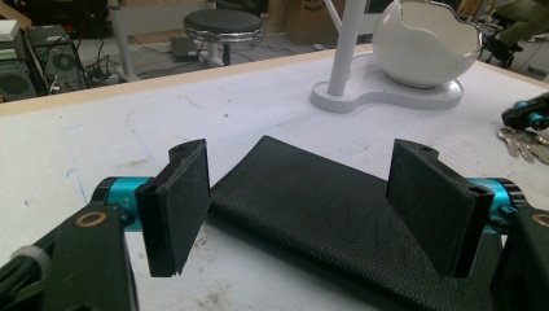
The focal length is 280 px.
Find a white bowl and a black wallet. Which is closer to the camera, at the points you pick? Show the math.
White bowl: at (426, 43), depth ≈ 32.4 cm
Black wallet: at (306, 201), depth ≈ 19.2 cm
Depths: 19.2 < 32.4
Closer: black wallet
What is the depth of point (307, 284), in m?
0.166
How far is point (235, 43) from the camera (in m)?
1.028
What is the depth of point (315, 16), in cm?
238.6
